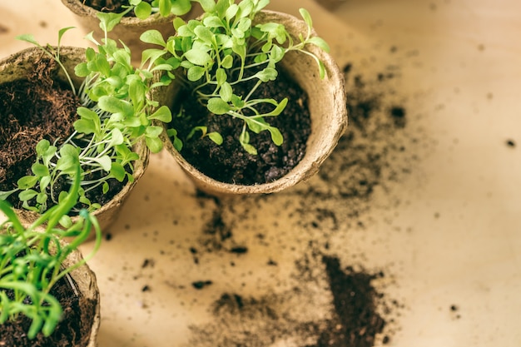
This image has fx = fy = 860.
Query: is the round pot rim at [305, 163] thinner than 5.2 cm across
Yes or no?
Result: no
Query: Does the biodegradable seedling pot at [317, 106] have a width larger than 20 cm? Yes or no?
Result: no
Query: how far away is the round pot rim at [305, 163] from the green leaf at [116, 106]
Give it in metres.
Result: Best guess: 0.084 m.
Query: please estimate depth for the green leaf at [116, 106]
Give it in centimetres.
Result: 31.9 cm from the camera.
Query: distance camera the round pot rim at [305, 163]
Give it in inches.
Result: That's 14.1 in.
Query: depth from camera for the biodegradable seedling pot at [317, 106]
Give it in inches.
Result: Depth: 14.9 in.
